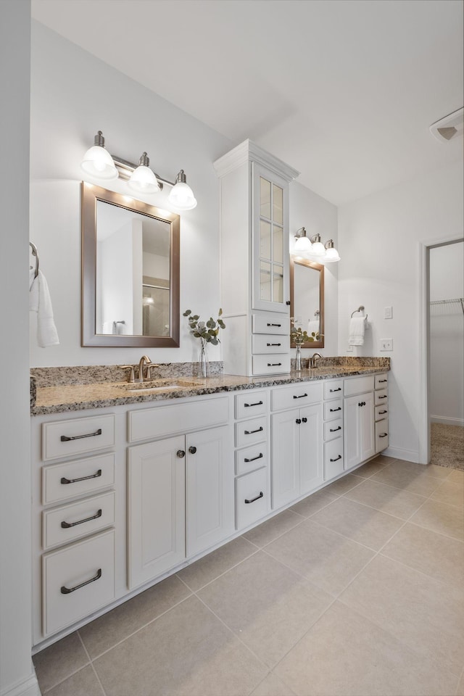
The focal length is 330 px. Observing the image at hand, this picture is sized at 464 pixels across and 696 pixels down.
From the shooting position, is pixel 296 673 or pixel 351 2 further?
pixel 351 2

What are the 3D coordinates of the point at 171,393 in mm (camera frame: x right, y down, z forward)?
(-270, 202, 1452)

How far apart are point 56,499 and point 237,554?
103cm

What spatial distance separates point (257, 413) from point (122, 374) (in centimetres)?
82

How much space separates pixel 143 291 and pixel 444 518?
2.37 metres

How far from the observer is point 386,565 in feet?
5.34

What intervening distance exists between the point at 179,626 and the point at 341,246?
3.57 meters

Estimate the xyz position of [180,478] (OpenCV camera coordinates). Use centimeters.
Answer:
(-24, 60, 149)

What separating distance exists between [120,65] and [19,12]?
3.76 ft

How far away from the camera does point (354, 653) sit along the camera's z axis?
1.16 meters

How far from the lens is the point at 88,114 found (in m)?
1.82

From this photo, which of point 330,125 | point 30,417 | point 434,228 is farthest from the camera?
point 434,228

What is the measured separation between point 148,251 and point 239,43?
1.23m

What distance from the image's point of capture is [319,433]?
234 centimetres

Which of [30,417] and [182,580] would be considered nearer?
[30,417]

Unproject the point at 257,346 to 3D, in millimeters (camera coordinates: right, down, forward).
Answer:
(183, -8, 2316)

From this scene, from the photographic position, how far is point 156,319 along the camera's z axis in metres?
2.08

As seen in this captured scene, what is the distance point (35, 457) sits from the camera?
1.09 meters

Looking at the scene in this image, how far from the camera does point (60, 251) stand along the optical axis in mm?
1690

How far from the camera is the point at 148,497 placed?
1378mm

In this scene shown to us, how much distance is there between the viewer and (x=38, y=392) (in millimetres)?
1490

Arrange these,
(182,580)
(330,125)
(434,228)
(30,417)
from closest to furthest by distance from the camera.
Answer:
(30,417)
(182,580)
(330,125)
(434,228)

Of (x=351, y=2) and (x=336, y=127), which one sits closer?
(x=351, y=2)
